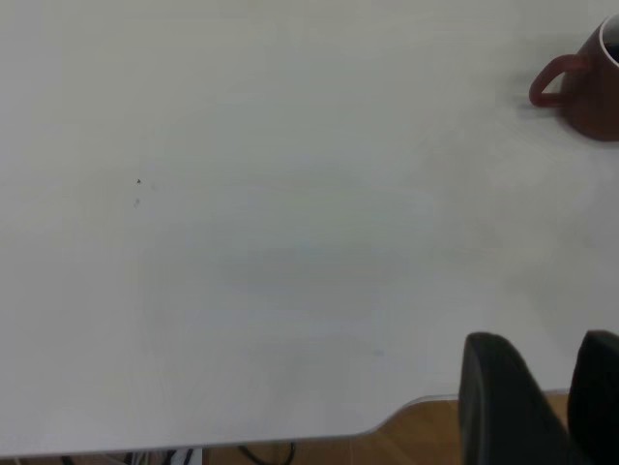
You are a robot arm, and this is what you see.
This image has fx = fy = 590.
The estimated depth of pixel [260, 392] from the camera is 476mm.
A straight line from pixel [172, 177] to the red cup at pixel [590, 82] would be 389mm long.
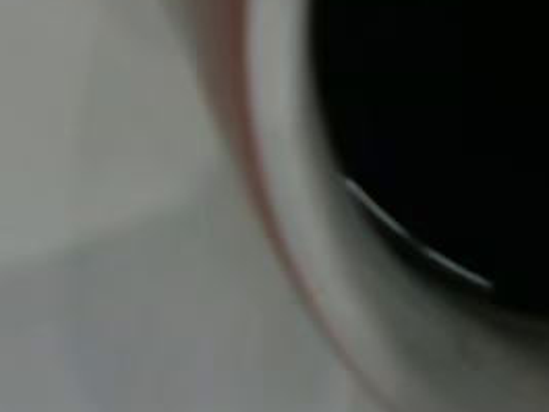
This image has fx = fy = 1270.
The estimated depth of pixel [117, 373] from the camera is 208mm.
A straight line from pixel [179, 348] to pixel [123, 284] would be 15mm long.
